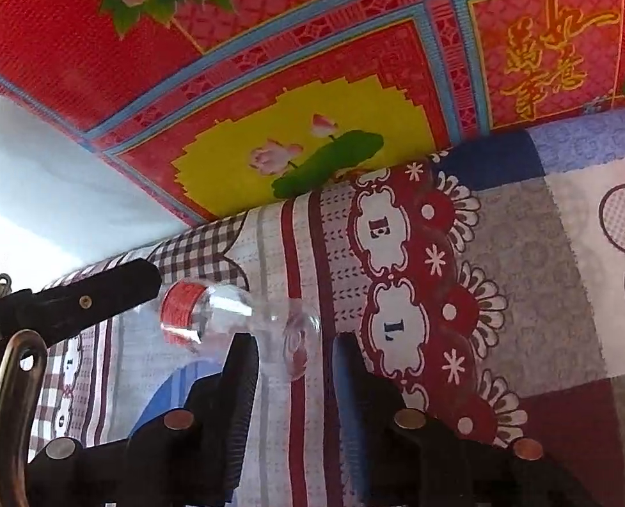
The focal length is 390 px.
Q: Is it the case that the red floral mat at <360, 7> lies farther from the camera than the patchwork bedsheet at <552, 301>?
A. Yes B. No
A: B
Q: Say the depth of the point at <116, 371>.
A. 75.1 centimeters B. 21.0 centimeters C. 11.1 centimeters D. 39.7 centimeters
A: B
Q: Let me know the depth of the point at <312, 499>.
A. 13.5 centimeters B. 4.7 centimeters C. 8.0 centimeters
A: A
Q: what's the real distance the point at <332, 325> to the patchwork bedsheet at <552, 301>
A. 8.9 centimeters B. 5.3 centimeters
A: A
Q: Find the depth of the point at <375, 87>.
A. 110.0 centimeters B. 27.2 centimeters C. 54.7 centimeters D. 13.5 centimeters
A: D
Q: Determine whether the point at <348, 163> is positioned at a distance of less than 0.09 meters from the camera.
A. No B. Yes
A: A
